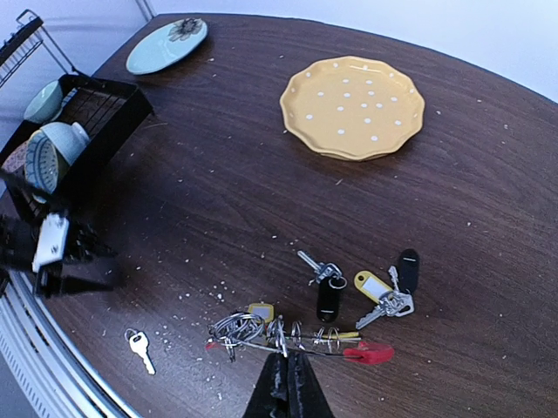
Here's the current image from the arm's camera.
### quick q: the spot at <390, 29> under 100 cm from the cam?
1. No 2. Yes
2

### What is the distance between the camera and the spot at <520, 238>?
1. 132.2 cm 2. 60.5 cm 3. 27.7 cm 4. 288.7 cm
3

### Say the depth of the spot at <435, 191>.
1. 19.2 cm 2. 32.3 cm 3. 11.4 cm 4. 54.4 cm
2

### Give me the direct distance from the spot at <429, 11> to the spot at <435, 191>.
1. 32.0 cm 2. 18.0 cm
1

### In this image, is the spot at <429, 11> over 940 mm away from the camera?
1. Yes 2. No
2

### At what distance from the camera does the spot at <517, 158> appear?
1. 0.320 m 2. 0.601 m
1

